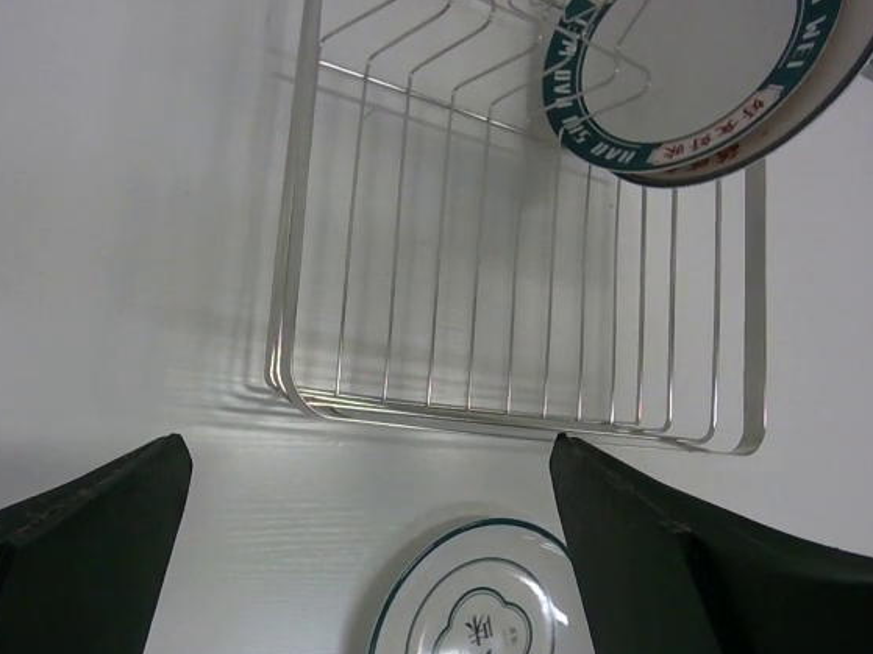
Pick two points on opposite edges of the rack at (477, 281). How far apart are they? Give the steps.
Physical size ≈ 31.1 cm
Opposite edges: (283, 198), (764, 235)
Apparent size = √((764 - 283)² + (235 - 198)²) = 482 px
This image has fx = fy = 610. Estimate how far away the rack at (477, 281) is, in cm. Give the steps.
Distance = focal length × physical size / apparent size = 610 × 31.1 / 482 = 39.4 cm
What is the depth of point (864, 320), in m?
0.624
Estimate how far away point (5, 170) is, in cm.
29.8
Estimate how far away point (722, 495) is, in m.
0.511
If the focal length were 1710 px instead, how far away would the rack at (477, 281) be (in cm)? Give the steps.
Distance = focal length × physical size / apparent size = 1710 × 31.1 / 482 = 110.3 cm
